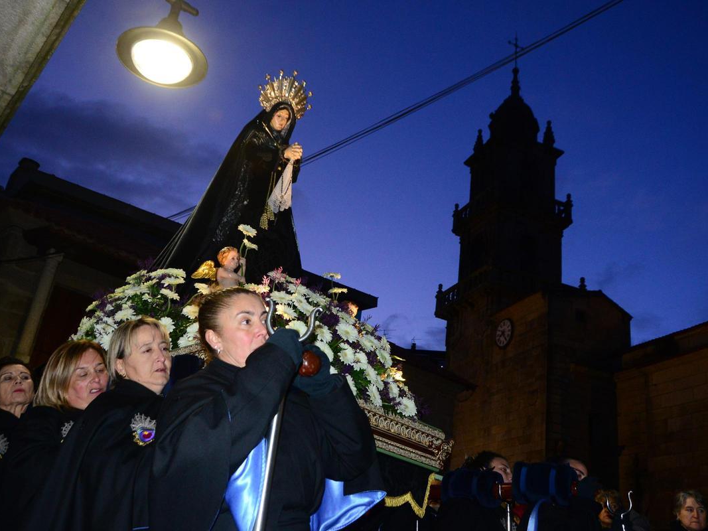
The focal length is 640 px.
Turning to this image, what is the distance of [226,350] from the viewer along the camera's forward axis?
8.82 ft

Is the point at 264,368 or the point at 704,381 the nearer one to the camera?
the point at 264,368

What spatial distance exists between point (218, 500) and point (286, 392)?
420 mm

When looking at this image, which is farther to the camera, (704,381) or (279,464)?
(704,381)

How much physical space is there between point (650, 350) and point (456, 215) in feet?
53.4

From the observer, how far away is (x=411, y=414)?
12.1 feet

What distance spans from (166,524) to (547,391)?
952 inches

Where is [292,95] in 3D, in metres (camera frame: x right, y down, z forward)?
(-0.59, -1.63, 6.13)

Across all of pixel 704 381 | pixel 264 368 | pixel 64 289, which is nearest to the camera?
pixel 264 368

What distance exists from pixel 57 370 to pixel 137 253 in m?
8.39

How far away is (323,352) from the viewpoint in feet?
7.93

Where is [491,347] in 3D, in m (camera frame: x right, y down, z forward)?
(6.34, 3.79, 29.47)

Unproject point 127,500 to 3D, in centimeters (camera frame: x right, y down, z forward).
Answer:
(-82, 85, 230)

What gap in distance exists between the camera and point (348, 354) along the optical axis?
143 inches

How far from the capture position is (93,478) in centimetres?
246

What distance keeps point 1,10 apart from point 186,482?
7.42ft

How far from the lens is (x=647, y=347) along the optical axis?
22152 mm

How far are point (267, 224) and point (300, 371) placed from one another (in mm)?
3232

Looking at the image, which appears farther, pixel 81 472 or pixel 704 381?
pixel 704 381

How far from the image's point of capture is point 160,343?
3.18 metres

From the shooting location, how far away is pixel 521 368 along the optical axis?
26534mm

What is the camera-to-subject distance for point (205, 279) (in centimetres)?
480

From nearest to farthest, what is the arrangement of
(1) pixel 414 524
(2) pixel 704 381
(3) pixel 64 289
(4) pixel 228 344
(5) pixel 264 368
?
(5) pixel 264 368 → (4) pixel 228 344 → (1) pixel 414 524 → (3) pixel 64 289 → (2) pixel 704 381
